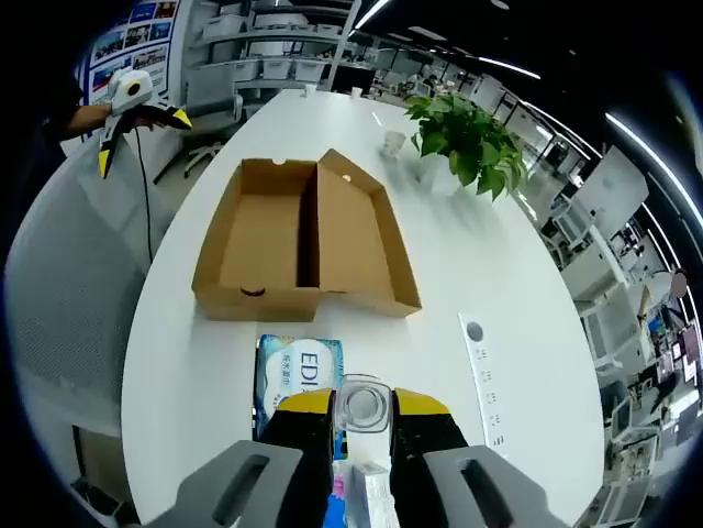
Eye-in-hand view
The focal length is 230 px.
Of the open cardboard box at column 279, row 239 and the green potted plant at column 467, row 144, the green potted plant is taller.
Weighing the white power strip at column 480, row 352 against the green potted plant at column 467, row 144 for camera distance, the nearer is the white power strip.
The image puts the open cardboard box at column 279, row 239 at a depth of 38.1 cm.
